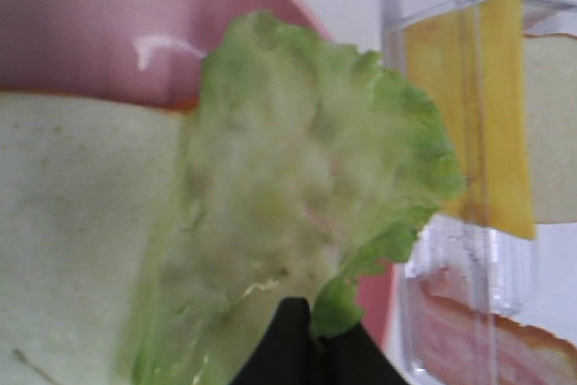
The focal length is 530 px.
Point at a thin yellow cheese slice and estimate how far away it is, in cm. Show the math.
Pixel: (464, 55)
Endpoints: (462, 11), (474, 223)
Span in the image = √((474 - 462)² + (223 - 11)²) = 212 px
Actual span ≈ 8.2 cm
Distance = focal length · actual span / span in the image = 530 · 8.2 / 212 = 20.5 cm
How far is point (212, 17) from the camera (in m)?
0.169
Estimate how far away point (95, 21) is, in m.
0.153
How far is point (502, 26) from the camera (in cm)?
18.3
